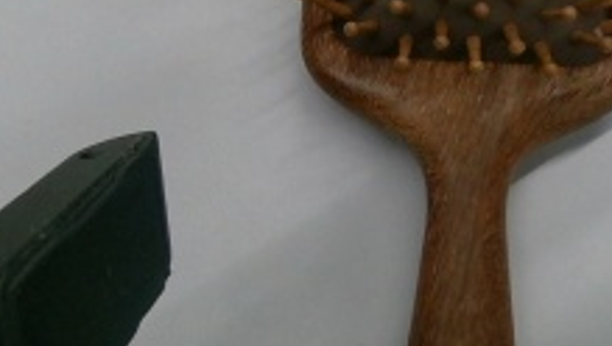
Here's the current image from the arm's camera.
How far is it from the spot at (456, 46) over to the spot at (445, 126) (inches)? 0.7in
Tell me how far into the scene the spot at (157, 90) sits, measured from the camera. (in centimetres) 16.5cm
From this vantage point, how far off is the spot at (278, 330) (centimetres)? 14.3cm
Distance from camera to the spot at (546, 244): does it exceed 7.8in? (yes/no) No
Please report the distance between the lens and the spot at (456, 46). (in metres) 0.135m
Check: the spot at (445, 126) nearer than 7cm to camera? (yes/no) No
